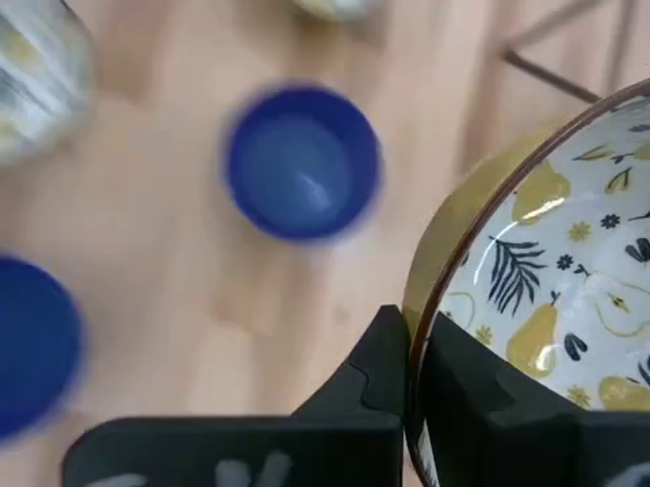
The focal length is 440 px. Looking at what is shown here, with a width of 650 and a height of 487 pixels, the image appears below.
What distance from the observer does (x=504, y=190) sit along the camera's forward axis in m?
0.08

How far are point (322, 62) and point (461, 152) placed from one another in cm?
14.8

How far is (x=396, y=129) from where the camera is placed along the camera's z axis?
1.267 ft

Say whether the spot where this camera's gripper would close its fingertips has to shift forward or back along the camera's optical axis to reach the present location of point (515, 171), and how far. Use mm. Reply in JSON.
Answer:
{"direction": "back", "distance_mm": 22}

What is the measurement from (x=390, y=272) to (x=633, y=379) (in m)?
0.25

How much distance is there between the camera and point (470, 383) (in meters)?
0.07

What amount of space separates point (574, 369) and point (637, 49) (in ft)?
1.62

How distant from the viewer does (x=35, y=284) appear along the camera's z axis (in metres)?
0.31

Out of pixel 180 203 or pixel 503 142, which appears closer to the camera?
pixel 180 203

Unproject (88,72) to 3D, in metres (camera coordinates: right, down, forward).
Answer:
(-0.165, -0.121, 0.326)

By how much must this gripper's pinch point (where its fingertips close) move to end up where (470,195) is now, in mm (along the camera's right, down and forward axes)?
(12, -30, -10)

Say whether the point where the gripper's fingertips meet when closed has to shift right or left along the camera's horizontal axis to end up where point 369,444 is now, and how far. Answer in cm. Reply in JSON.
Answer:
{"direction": "left", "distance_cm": 1.7}

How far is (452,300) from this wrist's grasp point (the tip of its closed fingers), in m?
0.02

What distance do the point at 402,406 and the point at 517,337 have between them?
91mm

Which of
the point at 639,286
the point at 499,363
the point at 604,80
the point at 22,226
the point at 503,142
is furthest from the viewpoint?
the point at 604,80

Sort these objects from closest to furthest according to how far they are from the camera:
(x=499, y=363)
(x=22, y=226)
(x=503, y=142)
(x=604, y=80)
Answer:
(x=499, y=363)
(x=22, y=226)
(x=503, y=142)
(x=604, y=80)

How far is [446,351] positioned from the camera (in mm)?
79

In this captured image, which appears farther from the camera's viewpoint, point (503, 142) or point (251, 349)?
point (503, 142)

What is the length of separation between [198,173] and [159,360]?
141mm

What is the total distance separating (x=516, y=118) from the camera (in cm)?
42.0

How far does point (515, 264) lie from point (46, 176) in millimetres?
316

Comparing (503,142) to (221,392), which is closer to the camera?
(221,392)

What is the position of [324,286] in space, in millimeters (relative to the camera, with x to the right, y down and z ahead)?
(0, 35, 367)

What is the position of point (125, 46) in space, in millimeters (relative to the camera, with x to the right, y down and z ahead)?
(-144, -143, 333)

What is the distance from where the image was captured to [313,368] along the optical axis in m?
0.36

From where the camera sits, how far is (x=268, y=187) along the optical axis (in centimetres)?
35.3

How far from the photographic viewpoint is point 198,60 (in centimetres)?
34.6
